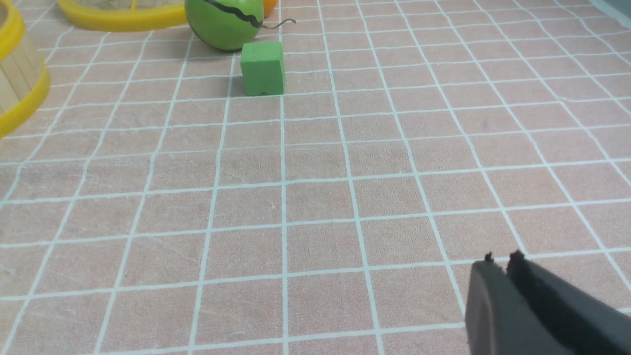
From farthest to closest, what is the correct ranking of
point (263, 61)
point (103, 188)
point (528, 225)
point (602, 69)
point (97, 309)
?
1. point (602, 69)
2. point (263, 61)
3. point (103, 188)
4. point (528, 225)
5. point (97, 309)

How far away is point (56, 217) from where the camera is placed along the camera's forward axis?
11.74 inches

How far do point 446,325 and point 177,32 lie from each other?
0.42 m

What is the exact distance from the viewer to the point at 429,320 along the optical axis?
0.780ft

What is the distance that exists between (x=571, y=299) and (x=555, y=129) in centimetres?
30.2

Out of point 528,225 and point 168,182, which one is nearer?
point 528,225

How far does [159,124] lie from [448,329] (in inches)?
10.73

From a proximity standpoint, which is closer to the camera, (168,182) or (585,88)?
(168,182)

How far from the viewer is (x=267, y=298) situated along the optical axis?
9.84 inches

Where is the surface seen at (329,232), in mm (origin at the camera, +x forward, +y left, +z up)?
(283, -3, -30)

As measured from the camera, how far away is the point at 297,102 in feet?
1.27

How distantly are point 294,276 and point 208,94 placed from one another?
21.3 centimetres

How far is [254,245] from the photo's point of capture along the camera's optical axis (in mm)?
277

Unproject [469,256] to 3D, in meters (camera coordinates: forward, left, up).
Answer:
(0.267, -0.086, -0.042)

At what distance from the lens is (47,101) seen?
40.1 cm

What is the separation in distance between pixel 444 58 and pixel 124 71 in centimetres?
31.0

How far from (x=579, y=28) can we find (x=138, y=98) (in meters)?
0.45

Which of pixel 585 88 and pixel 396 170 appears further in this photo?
pixel 585 88

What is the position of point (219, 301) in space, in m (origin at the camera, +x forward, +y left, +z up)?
(0.249, 0.059, -0.065)

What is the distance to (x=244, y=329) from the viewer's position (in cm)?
23.7

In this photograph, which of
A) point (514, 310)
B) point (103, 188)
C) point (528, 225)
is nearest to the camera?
point (514, 310)

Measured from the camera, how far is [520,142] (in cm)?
34.1

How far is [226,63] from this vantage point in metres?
0.44
